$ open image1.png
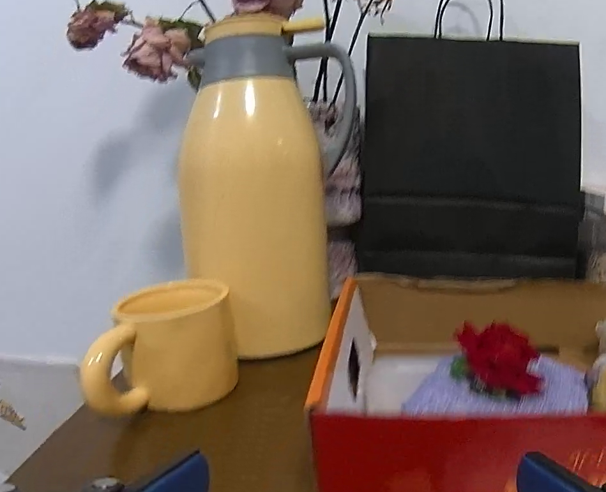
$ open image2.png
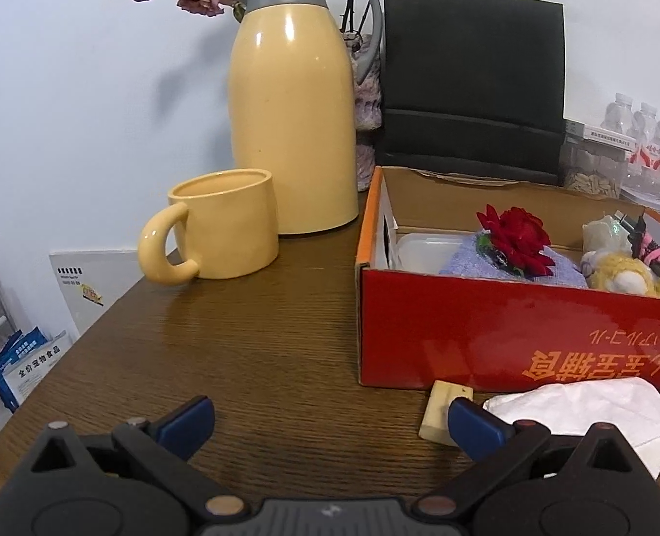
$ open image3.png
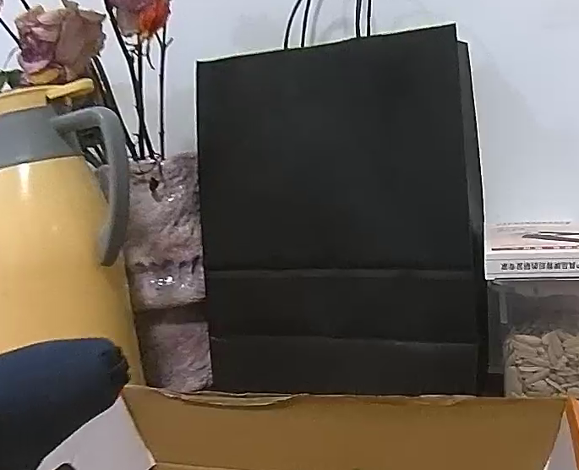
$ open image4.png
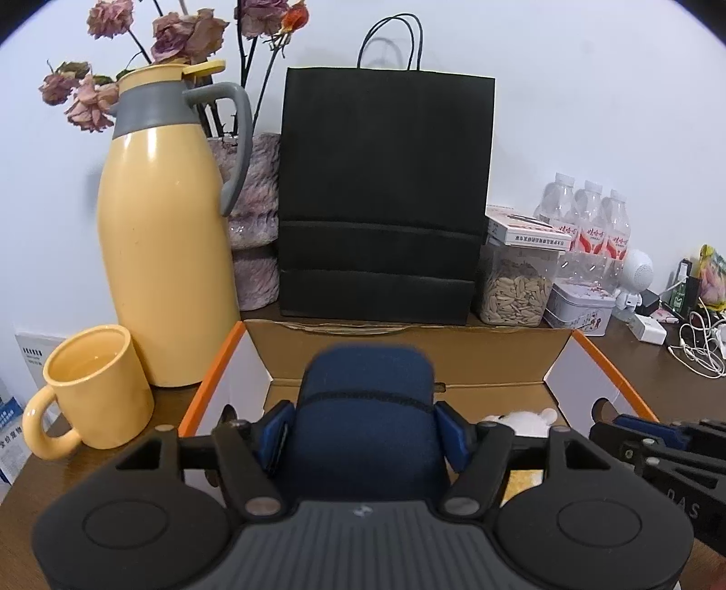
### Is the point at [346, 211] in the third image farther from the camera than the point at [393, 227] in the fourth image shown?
yep

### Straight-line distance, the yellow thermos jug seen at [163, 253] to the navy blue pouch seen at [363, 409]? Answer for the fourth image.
9.2 inches

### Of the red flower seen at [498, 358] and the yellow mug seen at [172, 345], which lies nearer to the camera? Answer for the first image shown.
the red flower

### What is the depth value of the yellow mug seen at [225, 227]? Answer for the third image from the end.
11.2 inches

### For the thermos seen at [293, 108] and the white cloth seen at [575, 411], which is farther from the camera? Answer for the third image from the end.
the thermos

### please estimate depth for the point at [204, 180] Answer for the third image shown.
23.4 inches

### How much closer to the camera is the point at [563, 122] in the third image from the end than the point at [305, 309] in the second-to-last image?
6.5 inches

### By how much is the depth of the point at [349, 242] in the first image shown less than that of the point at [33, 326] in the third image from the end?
19.4 inches

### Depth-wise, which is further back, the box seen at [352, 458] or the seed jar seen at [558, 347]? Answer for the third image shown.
the seed jar

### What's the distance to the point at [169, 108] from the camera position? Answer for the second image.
24.7 inches

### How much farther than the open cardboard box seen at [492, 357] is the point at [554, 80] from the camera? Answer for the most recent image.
2.1 inches

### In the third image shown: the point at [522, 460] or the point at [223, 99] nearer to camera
the point at [522, 460]

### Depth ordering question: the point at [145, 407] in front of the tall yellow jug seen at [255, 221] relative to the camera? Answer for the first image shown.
yep

